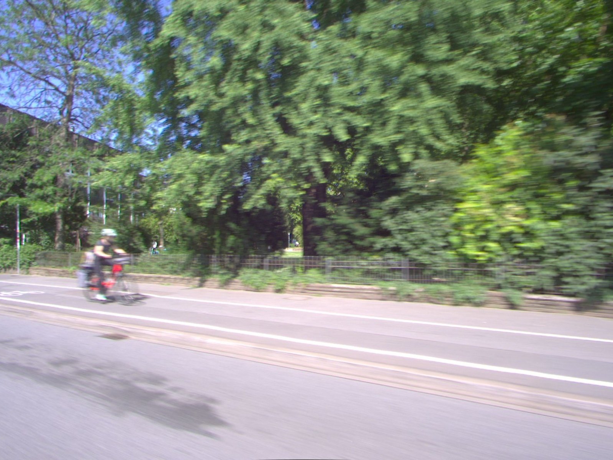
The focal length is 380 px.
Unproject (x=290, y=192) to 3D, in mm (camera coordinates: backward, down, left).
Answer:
(-9684, -935, 410)

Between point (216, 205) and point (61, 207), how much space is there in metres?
10.3

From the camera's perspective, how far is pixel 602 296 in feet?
23.5

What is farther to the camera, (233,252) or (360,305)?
(233,252)

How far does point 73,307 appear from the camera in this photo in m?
8.24

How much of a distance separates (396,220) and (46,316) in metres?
8.04

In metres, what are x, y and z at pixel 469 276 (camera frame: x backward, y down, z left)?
(-8.46, 0.99, -3.65)

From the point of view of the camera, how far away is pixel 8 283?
1313cm

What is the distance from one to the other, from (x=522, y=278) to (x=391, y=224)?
9.83ft

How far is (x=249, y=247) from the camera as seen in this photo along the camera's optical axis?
1130 cm

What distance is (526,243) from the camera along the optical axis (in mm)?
7882

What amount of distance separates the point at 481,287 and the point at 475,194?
212 cm

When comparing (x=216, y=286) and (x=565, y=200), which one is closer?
(x=565, y=200)

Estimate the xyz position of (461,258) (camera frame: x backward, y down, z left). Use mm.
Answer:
(-8473, 619, -3475)

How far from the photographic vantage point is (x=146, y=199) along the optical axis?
553 inches

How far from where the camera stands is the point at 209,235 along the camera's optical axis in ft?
41.5

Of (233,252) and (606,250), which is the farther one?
(233,252)

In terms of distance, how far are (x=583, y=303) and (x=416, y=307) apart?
305 cm

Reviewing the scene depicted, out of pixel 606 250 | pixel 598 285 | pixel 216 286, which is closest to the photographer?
pixel 598 285

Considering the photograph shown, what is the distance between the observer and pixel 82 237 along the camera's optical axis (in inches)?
1353

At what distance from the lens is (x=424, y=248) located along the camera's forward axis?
881 cm

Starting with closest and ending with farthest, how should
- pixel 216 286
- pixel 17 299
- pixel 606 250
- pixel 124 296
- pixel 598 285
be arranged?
pixel 598 285, pixel 606 250, pixel 124 296, pixel 17 299, pixel 216 286

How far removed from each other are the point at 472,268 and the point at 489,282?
520 mm
